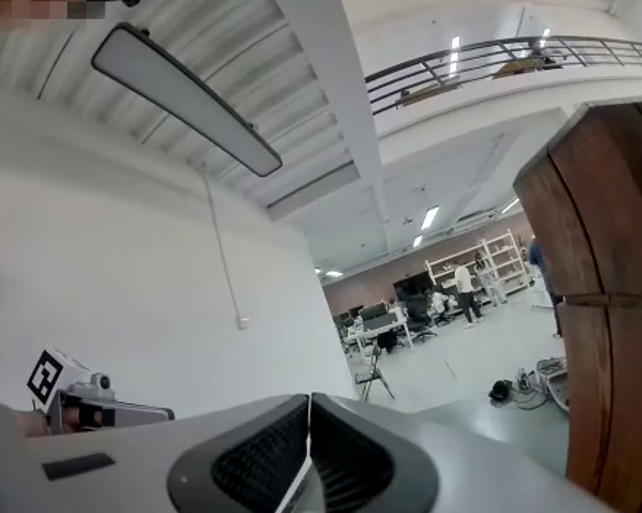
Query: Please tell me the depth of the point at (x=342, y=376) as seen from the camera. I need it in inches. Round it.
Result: 106 in
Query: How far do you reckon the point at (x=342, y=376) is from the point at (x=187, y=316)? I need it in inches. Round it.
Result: 92 in
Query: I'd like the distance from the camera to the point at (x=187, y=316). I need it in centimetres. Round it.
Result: 103 cm
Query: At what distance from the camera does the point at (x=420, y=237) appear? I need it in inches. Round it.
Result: 208 in
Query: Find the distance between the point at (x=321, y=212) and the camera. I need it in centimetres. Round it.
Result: 329 cm
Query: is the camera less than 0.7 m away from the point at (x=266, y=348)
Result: no
